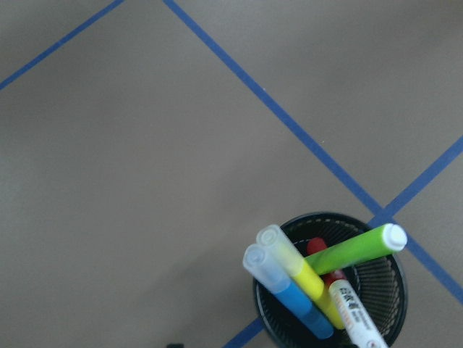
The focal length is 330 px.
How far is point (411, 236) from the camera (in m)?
0.291
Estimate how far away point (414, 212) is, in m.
0.297
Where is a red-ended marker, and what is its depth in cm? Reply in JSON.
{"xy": [364, 333], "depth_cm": 18.9}
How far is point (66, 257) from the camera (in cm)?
32.8
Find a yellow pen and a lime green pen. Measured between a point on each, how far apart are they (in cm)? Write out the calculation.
Yellow pen: pixel (272, 238), depth ≈ 19.8 cm
Lime green pen: pixel (386, 239), depth ≈ 18.5 cm
Gap across the image ≈ 6.2 cm
Depth gap = 19.8 - 18.5 = 1.3 cm
Total distance = √(gap across the image² + depth gap²) = √(6.2² + 1.3²) = 6.3 cm
